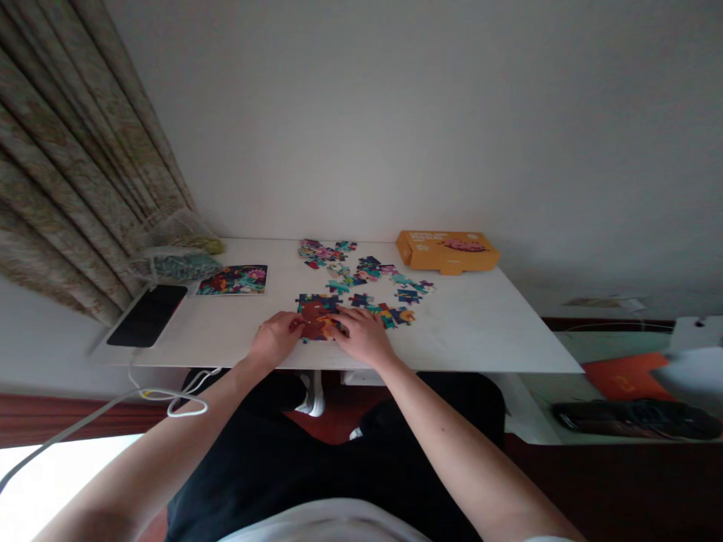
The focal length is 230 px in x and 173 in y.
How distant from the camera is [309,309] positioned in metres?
0.50

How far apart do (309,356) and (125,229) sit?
482 millimetres

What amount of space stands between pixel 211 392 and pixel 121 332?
13.01 inches

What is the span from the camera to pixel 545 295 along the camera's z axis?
123.5 centimetres

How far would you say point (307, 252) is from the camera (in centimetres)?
63.4

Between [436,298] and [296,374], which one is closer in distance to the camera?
[436,298]

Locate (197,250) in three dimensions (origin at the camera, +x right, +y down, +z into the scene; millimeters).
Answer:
(-344, -57, 436)

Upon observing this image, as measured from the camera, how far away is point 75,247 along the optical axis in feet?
0.88

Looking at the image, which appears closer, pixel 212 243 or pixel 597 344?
pixel 212 243

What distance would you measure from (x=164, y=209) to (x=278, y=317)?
44.6 centimetres

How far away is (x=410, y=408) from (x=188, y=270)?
1.781 feet

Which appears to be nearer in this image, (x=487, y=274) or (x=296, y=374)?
(x=487, y=274)

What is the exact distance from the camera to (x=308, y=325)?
47.1 centimetres

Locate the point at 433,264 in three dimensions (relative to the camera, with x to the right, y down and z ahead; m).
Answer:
(0.180, -0.022, 0.664)

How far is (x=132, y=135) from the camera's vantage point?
34.1cm

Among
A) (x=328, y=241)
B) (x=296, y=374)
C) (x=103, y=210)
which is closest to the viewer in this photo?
(x=103, y=210)

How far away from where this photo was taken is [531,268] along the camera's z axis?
3.598 ft

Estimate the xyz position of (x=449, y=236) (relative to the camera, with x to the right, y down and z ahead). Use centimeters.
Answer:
(23.4, -12.8, 71.0)

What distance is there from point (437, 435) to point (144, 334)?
1.902 ft

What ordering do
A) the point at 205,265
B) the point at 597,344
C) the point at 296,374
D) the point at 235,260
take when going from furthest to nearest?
the point at 296,374 > the point at 597,344 > the point at 235,260 > the point at 205,265

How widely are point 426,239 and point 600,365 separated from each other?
2.147ft

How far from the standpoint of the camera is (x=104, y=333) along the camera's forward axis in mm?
369

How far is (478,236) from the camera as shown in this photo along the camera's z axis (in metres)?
0.72
